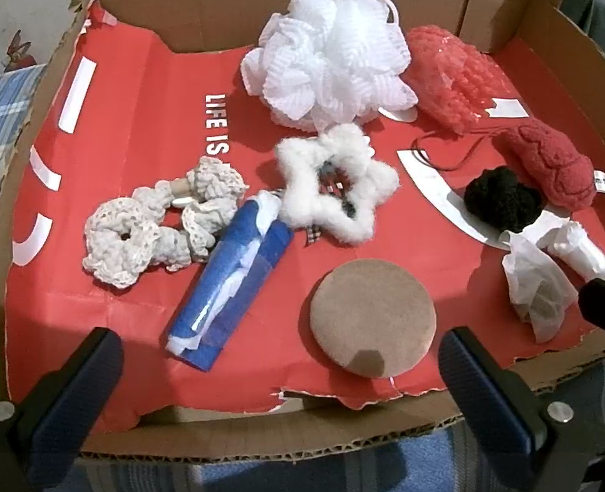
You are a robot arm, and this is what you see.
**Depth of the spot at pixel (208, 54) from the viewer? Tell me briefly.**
The spot at pixel (208, 54) sits about 0.255 m away.

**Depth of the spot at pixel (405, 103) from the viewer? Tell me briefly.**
The spot at pixel (405, 103) sits about 0.196 m away.

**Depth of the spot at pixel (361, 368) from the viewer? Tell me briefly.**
The spot at pixel (361, 368) sits about 0.146 m away.

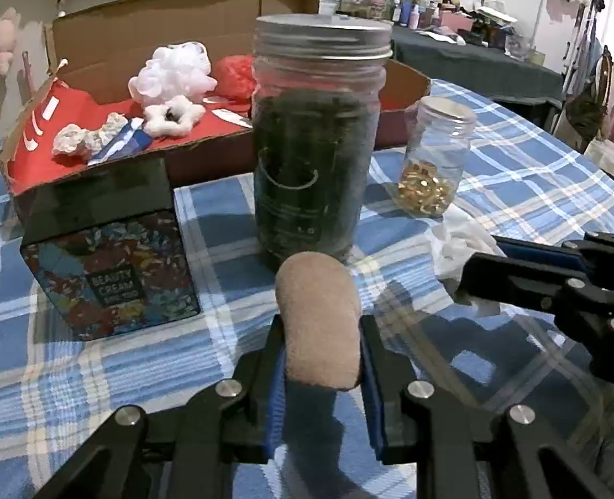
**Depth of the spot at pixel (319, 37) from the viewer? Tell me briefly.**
The spot at pixel (319, 37) sits about 0.100 m away.

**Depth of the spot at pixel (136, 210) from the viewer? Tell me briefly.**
The spot at pixel (136, 210) sits about 0.112 m away.

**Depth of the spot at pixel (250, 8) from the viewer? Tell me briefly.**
The spot at pixel (250, 8) sits about 0.369 m away.

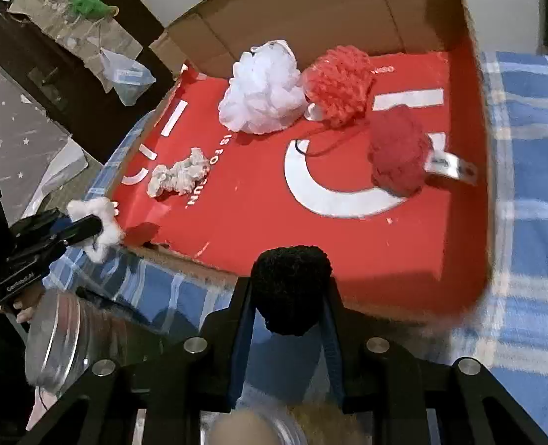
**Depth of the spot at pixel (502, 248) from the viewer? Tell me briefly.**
The spot at pixel (502, 248) sits about 0.137 m away.

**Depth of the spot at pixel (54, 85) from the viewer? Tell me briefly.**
The spot at pixel (54, 85) sits about 1.003 m away.

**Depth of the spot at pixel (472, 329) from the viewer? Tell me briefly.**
The spot at pixel (472, 329) sits about 0.128 m away.

